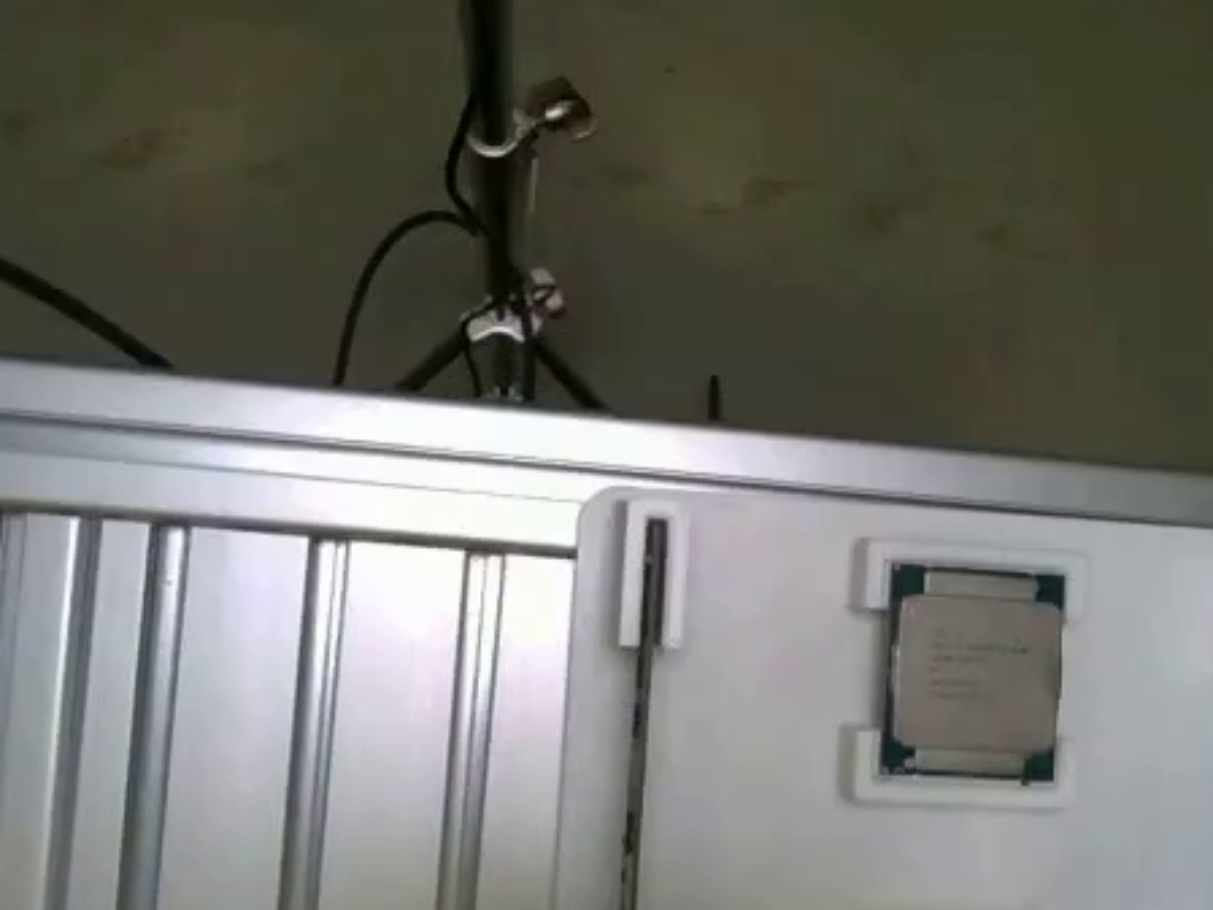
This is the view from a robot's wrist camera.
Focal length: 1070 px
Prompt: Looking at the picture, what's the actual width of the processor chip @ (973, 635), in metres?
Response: 0.043 metres.

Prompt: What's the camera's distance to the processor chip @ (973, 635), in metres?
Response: 0.262 metres.

